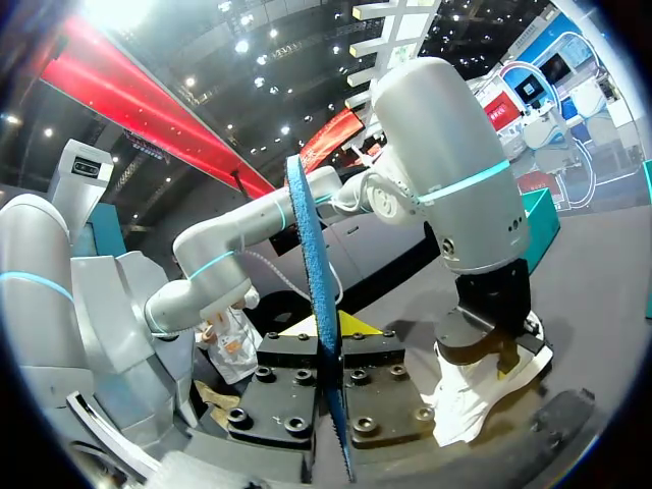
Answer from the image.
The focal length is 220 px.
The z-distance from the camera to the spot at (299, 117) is 5.98 m.
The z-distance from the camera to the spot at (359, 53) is 4.32 m.
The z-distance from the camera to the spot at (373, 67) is 5.20 m.
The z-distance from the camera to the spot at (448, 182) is 0.14 m.
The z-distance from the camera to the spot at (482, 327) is 0.15 m.
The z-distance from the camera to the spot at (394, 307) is 0.82 m.
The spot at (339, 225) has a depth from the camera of 2.71 m.
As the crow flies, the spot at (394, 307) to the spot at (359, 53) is 6.32 m.
